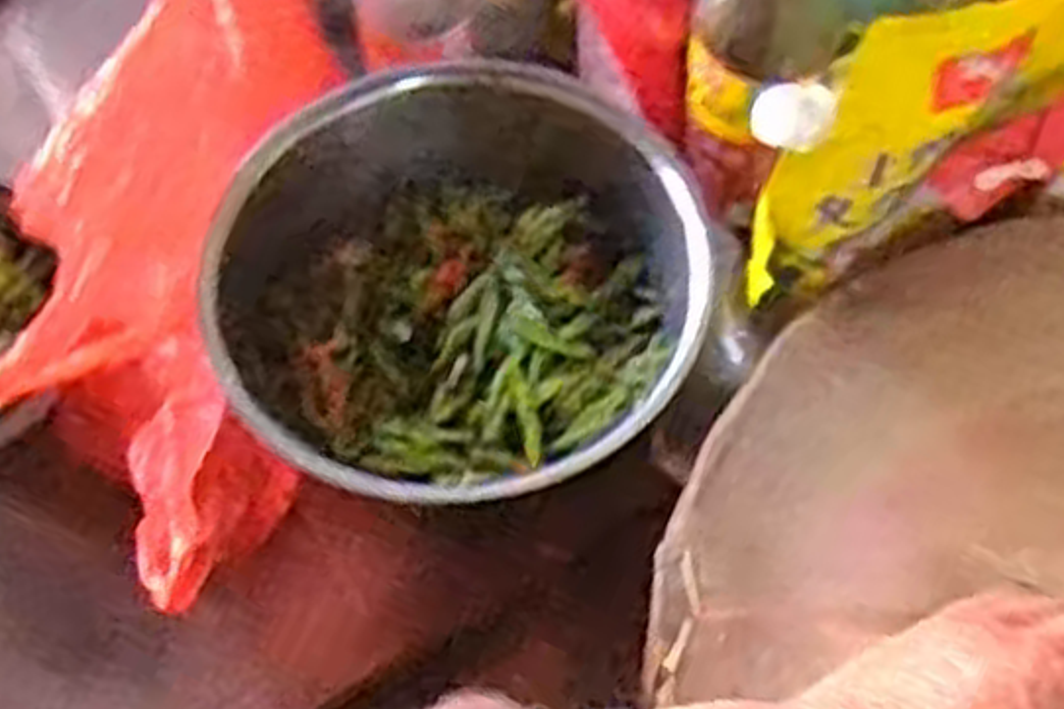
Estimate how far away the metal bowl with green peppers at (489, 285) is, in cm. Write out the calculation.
Edges: (201, 285), (719, 285)
True size ≈ 24.5 cm
Apparent size = 719 − 201 = 518 px
Focal length ≈ 1460 px
Depth = focal length × true size / apparent size = 1460 × 24.5 / 518 = 69.1 cm
